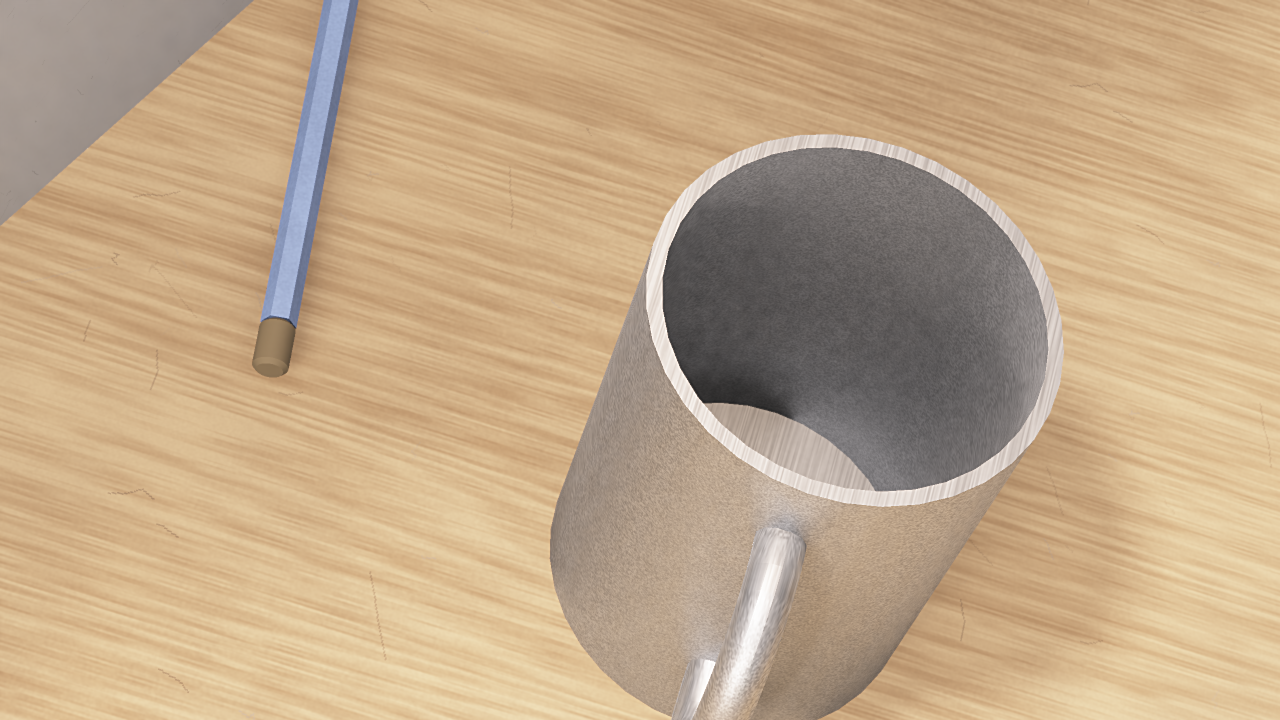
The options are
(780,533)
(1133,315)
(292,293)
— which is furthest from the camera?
(1133,315)

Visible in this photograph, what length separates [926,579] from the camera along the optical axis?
0.559 m

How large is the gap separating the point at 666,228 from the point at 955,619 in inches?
5.44

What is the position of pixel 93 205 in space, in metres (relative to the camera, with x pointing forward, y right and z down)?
(0.636, -0.120, -0.034)

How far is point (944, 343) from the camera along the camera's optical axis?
584mm

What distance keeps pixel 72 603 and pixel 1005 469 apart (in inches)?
7.70

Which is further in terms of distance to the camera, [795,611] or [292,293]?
[292,293]

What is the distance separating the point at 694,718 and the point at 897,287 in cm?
10.7

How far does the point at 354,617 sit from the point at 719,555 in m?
0.096

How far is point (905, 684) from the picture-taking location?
61.7 centimetres

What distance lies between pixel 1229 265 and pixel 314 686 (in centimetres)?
24.6

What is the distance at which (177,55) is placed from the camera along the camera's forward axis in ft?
2.144

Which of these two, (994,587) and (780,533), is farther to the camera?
(994,587)

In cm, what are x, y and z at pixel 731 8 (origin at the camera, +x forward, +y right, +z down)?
(69.8, 2.2, -8.5)

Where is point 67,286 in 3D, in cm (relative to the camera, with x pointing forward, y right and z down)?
(62.5, -12.4, -1.6)

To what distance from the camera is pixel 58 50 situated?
597 millimetres

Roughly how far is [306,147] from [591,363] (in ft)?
0.263

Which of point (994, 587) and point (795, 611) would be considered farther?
point (994, 587)

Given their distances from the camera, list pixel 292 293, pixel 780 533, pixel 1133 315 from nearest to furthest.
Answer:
pixel 780 533 → pixel 292 293 → pixel 1133 315

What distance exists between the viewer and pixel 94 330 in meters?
0.621

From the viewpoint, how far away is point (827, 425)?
2.081 feet

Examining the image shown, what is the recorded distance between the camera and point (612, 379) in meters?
0.555

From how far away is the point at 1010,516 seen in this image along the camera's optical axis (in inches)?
25.30
